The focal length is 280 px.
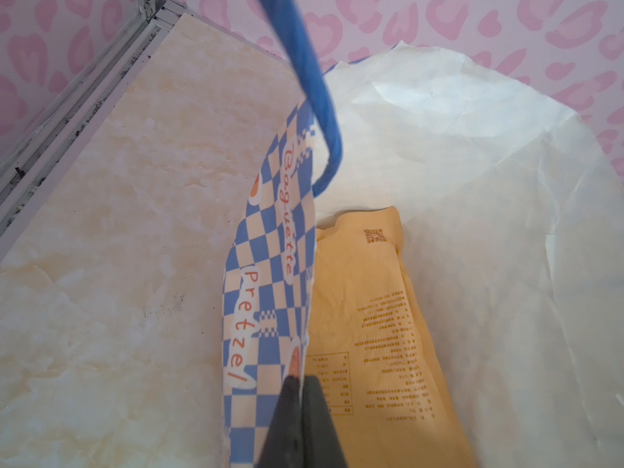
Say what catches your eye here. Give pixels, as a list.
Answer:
- blue cord handle [317, 88]

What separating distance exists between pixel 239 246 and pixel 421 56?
0.14 m

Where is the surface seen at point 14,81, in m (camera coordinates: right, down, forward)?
(-0.346, -0.166, 0.311)

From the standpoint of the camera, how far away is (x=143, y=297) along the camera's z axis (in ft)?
0.97

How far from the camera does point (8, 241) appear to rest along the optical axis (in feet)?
0.90

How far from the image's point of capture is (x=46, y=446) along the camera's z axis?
0.755 ft

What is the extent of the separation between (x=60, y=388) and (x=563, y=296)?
15.95 inches

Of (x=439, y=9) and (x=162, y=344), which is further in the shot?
(x=439, y=9)

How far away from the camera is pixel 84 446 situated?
239mm

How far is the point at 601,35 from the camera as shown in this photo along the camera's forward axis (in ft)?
1.43

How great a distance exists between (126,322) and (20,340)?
0.273ft

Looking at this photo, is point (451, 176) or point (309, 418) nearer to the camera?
point (309, 418)

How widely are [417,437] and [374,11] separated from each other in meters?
0.54

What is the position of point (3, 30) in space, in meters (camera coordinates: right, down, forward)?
(-0.324, -0.200, 0.279)

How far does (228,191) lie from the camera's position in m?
0.38

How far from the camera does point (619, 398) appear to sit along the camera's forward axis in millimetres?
161

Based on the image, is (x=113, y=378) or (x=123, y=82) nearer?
(x=113, y=378)

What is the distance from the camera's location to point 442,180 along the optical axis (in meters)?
0.25
